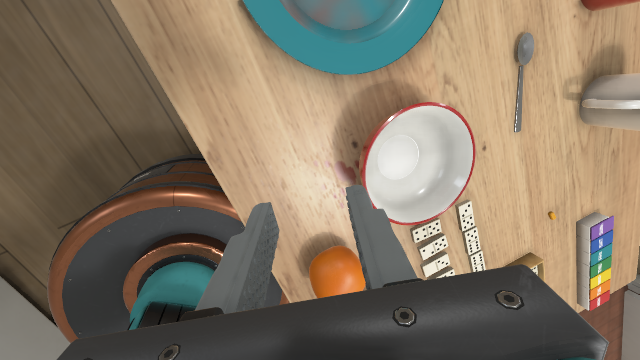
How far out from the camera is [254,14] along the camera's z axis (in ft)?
0.855

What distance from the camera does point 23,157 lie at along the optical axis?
88.3 centimetres

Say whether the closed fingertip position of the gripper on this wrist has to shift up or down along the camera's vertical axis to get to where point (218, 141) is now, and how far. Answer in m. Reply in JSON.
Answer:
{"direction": "up", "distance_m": 0.061}

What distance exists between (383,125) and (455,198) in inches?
5.63

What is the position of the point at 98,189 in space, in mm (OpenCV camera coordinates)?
(-799, 34, 965)

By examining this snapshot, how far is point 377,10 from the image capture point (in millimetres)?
301

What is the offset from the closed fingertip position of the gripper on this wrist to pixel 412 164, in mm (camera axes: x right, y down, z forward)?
(133, -38, 218)

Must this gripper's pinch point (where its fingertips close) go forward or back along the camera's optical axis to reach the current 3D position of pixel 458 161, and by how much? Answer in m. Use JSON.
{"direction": "forward", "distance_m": 0.192}

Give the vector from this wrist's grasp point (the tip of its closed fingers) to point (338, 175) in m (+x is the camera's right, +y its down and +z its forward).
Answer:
(0.029, -0.023, 0.204)

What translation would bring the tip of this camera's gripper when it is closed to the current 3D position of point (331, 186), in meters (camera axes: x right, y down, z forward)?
(0.020, -0.008, 0.206)

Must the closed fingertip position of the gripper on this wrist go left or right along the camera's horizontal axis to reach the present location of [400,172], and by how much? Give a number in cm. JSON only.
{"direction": "right", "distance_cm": 11.6}

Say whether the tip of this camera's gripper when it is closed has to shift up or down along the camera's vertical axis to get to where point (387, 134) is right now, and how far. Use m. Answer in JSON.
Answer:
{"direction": "up", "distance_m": 0.075}

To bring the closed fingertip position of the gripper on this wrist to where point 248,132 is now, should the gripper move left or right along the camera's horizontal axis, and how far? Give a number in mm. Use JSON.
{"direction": "left", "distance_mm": 78}

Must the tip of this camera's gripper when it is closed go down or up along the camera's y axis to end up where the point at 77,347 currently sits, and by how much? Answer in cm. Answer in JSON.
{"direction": "down", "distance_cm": 2.3}

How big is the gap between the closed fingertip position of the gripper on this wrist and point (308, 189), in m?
0.200

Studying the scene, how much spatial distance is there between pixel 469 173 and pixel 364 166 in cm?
14.3

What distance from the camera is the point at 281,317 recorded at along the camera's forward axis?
0.060 m

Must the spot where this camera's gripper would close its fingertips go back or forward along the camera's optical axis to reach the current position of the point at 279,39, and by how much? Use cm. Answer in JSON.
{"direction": "forward", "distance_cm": 12.1}

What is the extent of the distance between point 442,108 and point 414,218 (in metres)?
0.136

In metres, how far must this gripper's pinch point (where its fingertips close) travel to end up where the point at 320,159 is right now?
0.196
